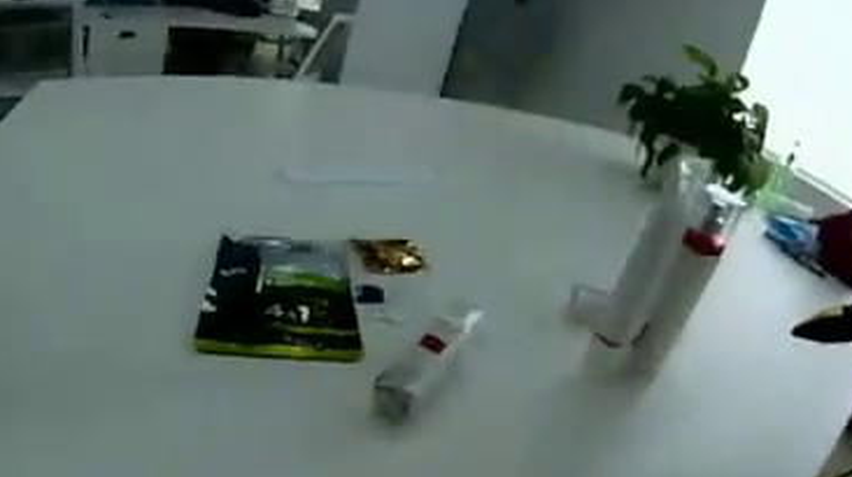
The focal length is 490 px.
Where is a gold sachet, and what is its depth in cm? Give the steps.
Location: (387, 257)
Opposite edges: (357, 255), (422, 255)
Apparent span = 422 - 357 = 65 px
Actual span ≈ 6.2 cm
Distance from the camera = focal length * actual span / apparent span = 490 * 6.2 / 65 = 46.7 cm
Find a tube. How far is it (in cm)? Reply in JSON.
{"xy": [627, 285], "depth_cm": 35.5}
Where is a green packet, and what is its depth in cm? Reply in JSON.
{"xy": [282, 296], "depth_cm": 34.9}
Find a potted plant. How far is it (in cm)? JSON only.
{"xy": [701, 117], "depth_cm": 97.4}
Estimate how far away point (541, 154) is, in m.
1.014
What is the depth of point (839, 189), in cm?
195.2
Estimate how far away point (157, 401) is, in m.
0.231
